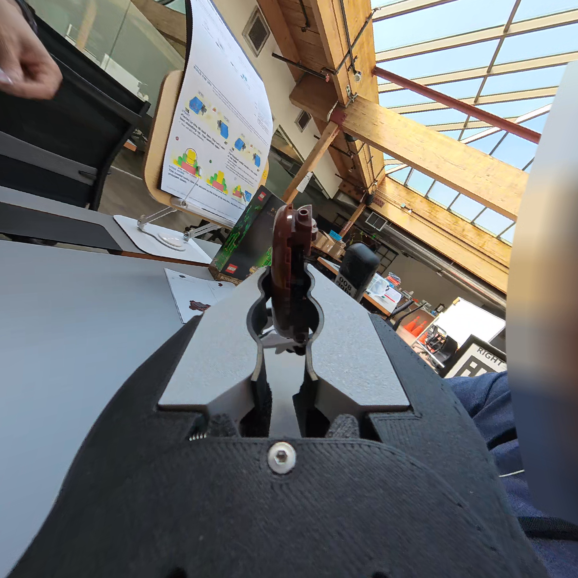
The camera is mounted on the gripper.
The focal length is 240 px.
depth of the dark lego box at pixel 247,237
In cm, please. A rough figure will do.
60 centimetres
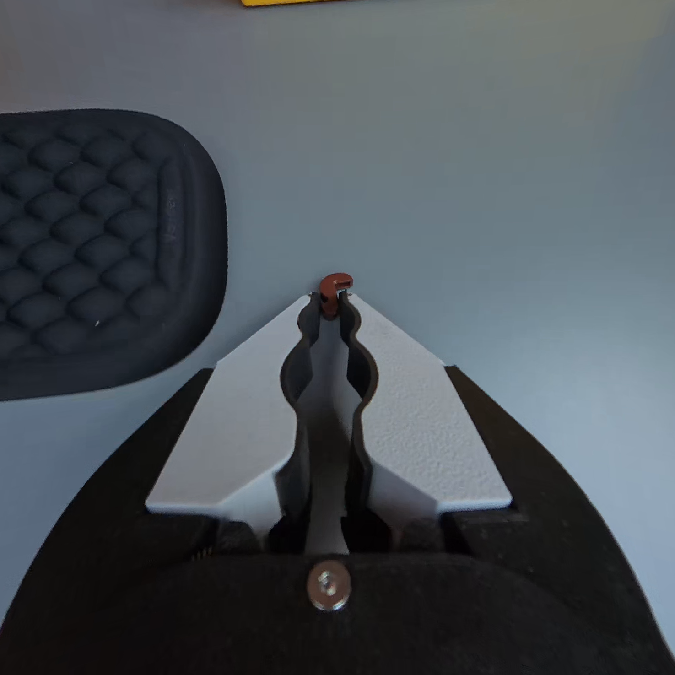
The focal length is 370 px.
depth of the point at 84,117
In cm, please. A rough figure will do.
16 centimetres
